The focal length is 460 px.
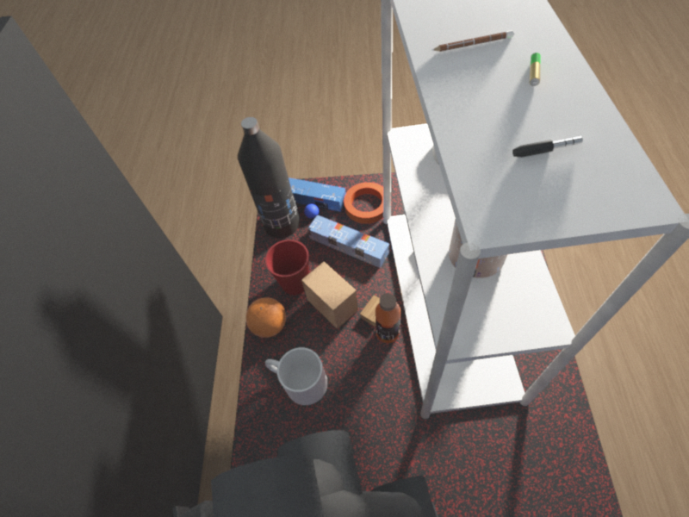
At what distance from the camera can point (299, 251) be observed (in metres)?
0.972

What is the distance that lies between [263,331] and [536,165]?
0.627 m

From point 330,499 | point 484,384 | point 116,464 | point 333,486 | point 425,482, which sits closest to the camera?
point 330,499

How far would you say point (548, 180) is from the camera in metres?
0.419

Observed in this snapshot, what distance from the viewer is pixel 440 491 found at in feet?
2.553

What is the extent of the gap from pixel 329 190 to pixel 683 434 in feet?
4.705

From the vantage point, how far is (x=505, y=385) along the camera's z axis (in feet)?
2.786

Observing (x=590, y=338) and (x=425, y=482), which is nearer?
(x=590, y=338)

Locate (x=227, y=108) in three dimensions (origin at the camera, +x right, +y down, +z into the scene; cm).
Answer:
(-65.6, -84.5, 258.9)

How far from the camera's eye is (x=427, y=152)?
0.813 metres

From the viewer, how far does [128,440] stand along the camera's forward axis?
1128 millimetres

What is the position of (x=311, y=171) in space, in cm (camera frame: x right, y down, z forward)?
(-16.4, -43.3, 228.2)

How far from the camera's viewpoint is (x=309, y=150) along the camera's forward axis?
2.359m

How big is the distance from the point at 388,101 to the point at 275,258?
1.288ft

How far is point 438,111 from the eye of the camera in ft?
1.570

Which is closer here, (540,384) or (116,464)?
(540,384)

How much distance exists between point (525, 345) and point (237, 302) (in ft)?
4.848

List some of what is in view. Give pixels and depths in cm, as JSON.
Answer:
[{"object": "plug", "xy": [543, 146], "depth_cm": 42.7}, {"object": "mug", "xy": [301, 375], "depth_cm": 90.1}, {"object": "bottle", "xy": [387, 318], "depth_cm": 83.7}, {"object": "box", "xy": [331, 295], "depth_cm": 89.6}]
